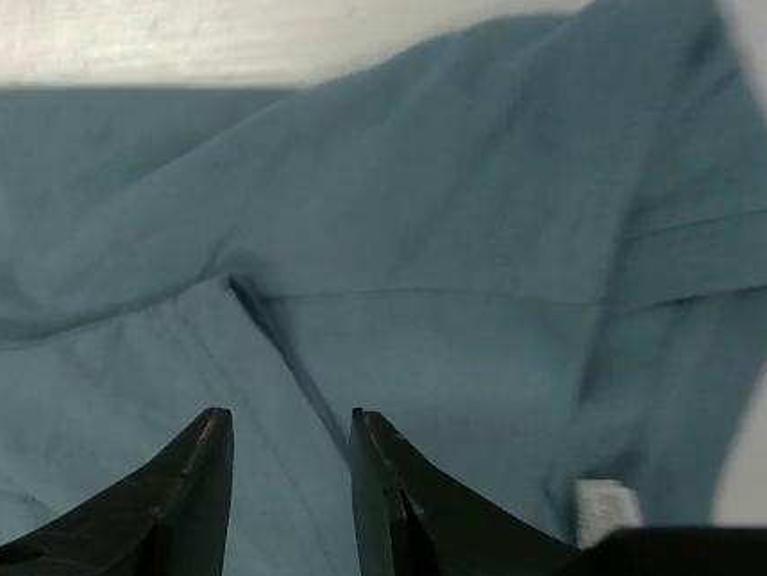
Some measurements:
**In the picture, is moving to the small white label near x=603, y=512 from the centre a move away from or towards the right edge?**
towards

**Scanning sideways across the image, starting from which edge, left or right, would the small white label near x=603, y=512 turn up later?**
left

